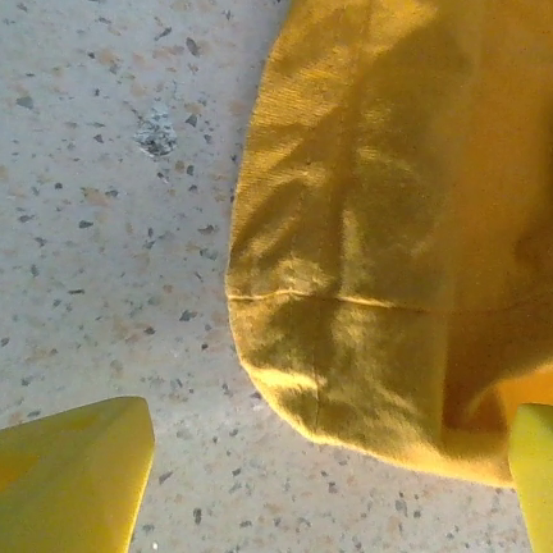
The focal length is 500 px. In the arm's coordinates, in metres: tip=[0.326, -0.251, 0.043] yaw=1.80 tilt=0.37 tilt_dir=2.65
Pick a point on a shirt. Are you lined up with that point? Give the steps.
Shirt: at (425, 233)
Where the gripper would land: (317, 402)
Gap right in the image: about 0.022 m
Gap up in the image: about 0.034 m
Image right, in the arm's axes = (cos(yaw), sin(yaw)) = (cos(1.80), sin(1.80)) = (-0.227, 0.974)
Image up, in the arm's axes = (-sin(yaw), cos(yaw)) = (-0.974, -0.227)
Move = gap right * image right + gap up * image up = 0.022 * (-0.227, 0.974) + 0.034 * (-0.974, -0.227) = (-0.038, 0.014) m
Goal = tip + move = (0.326, -0.251) + (-0.038, 0.014) = (0.288, -0.237) m
Distance to move = sqrt((-0.038)^2 + 0.014^2) = 0.040 m
Lined up (within 0.02 m)? 0.040 >= 0.02, so no
